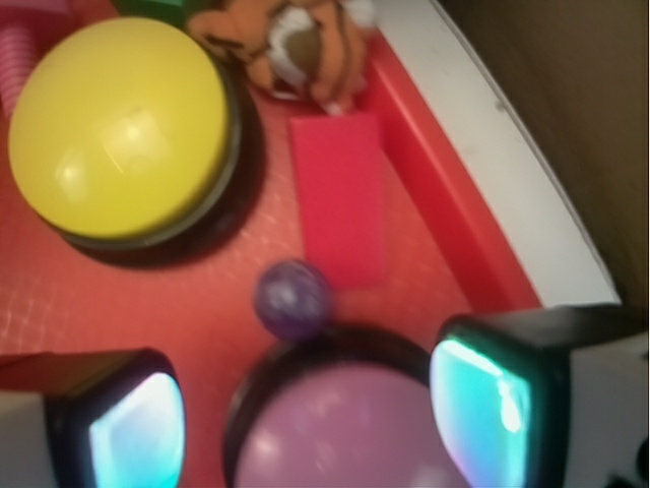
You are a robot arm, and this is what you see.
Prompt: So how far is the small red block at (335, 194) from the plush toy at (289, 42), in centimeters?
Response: approx 5.0 centimeters

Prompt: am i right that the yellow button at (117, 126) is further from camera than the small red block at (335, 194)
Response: Nope

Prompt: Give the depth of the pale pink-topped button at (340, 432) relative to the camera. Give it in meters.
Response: It's 0.093 meters away.

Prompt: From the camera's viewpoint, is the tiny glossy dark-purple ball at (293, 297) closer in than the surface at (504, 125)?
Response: Yep

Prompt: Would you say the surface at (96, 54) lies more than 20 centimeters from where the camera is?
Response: Nope

